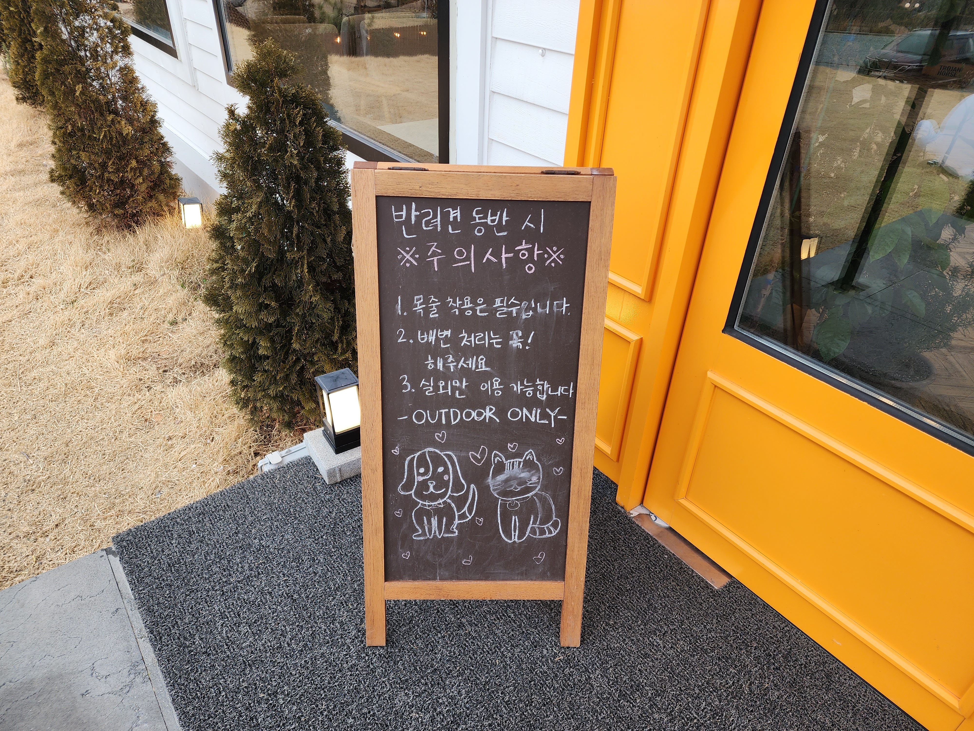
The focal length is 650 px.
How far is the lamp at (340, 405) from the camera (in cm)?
199.8
